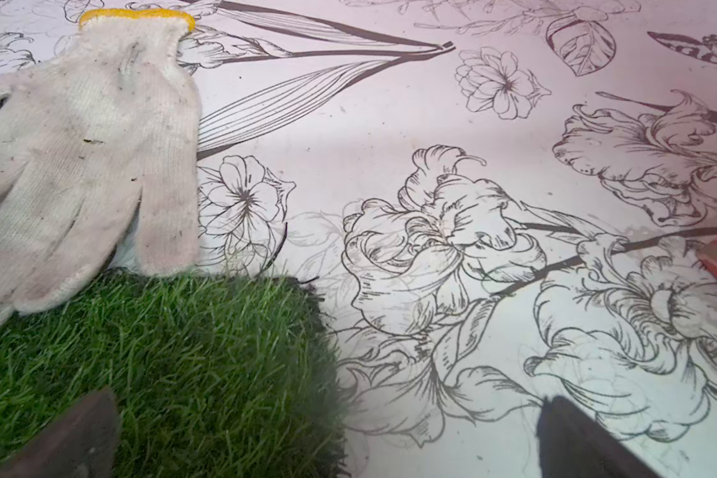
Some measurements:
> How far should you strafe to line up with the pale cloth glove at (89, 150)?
4.9 in to the left.
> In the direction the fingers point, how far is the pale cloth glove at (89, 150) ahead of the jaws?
5.7 in.
